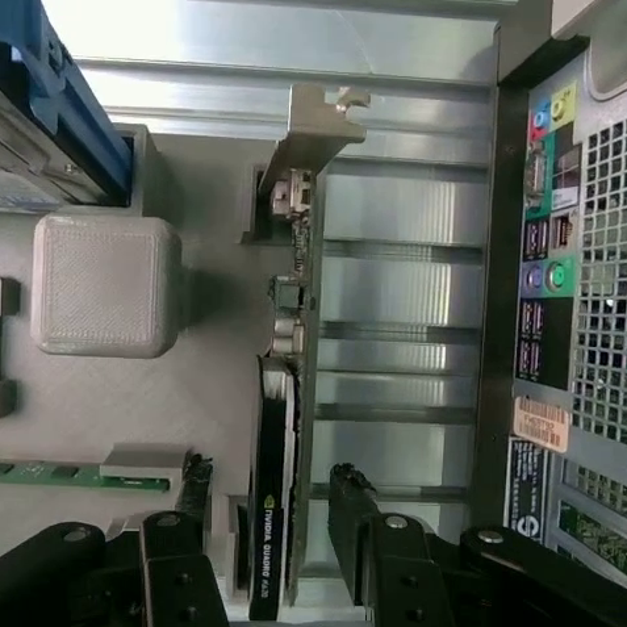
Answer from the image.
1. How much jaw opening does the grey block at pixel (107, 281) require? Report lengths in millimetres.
29
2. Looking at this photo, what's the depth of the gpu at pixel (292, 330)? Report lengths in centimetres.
17.6
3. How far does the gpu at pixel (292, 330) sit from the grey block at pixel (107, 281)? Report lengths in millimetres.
86
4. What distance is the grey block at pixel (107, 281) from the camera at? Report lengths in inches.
4.0
